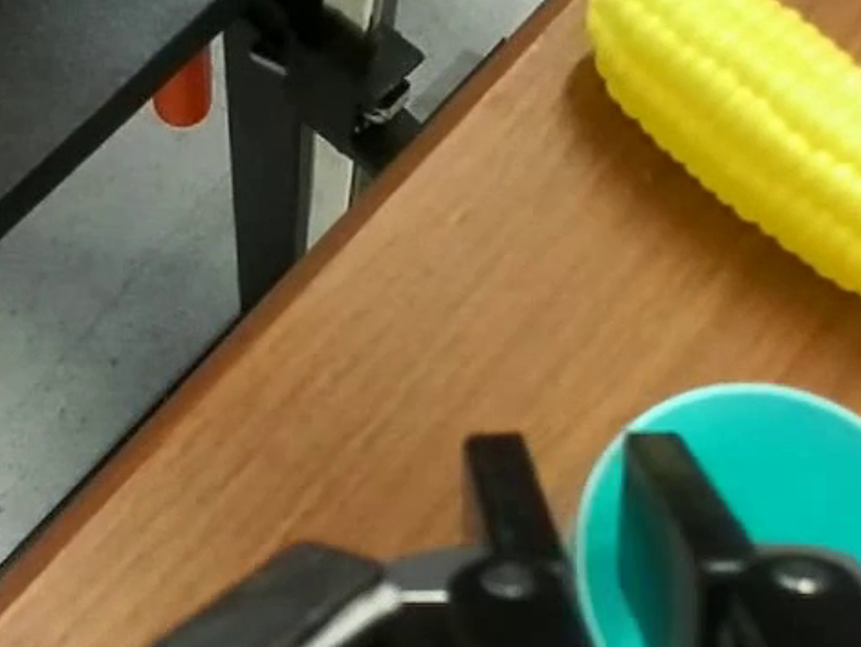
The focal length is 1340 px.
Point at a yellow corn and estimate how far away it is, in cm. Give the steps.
Position in the image: (735, 83)
Edges: (740, 214), (860, 68)
Apparent span = √((860 - 740)² + (214 - 68)²) = 189 px
Actual span ≈ 3.2 cm
Depth = focal length × actual span / apparent span = 1340 × 3.2 / 189 = 22.7 cm
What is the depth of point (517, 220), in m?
0.258
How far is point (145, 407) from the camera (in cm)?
102.5
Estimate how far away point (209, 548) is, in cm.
23.3
